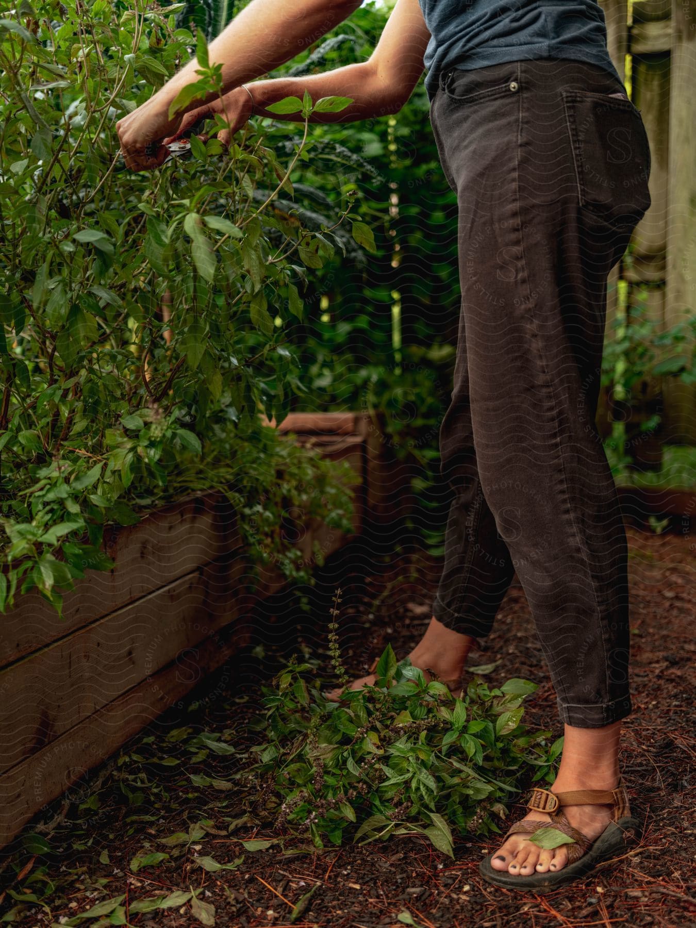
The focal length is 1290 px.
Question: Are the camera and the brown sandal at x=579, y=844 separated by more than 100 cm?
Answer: yes

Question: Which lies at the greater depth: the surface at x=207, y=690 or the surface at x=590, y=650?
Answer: the surface at x=207, y=690

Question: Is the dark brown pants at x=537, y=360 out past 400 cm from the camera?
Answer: no

